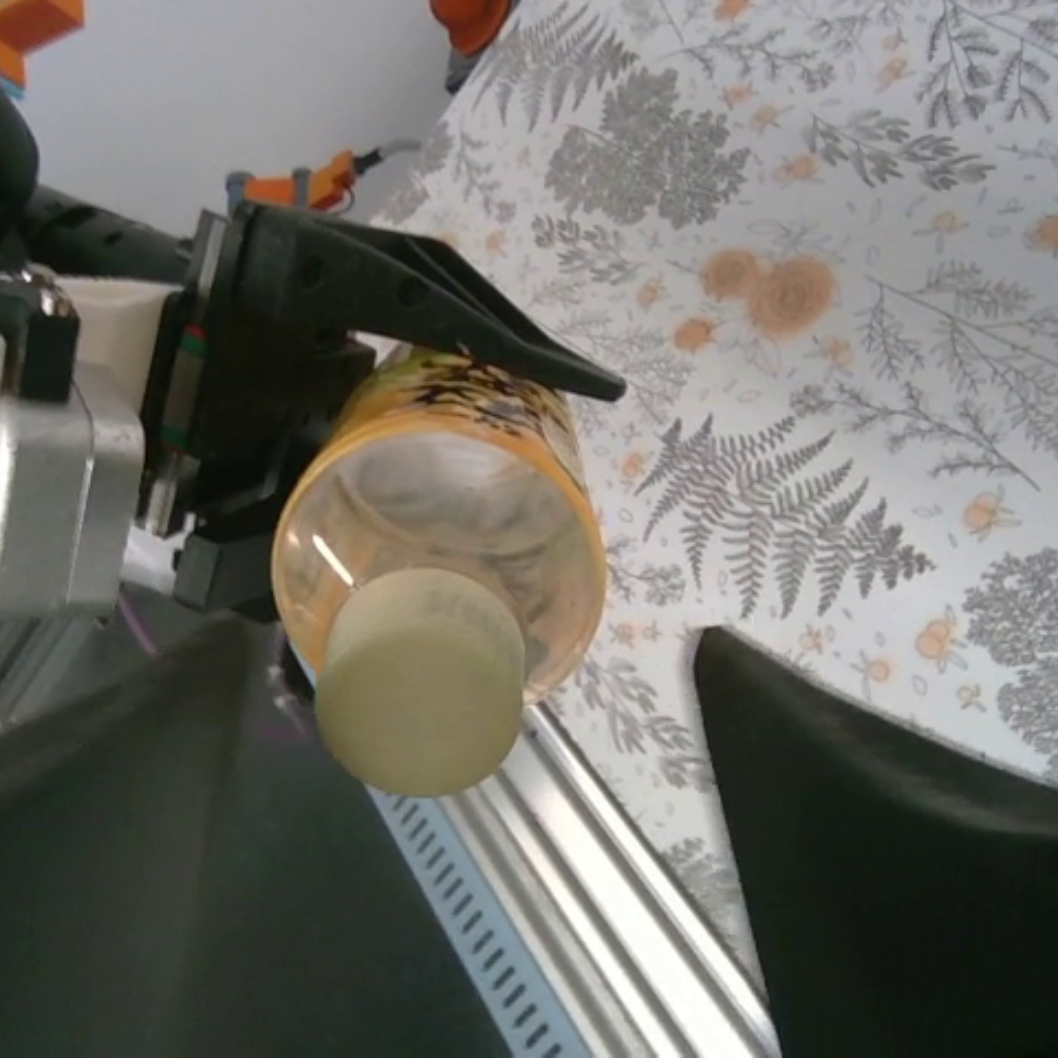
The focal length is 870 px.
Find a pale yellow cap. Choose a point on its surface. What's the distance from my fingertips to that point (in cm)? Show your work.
Where the fingertips would meet: at (468, 637), depth ~ 14.9 cm
Pale yellow cap: at (422, 671), depth ~ 11.7 cm
Forward = object depth - fingertip depth = 11.7 - 14.9 = -3.2 cm
Right of the fingertips ~ -0.6 cm
Down from the fingertips ~ 0.1 cm
Total distance = sqrt(forward**2 + right**2 + down**2) = sqrt((-3.2)**2 + (-0.6)**2 + 0.1**2) = 3.3 cm
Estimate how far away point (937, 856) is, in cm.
6.6
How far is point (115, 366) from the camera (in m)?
0.186
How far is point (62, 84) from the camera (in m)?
0.601
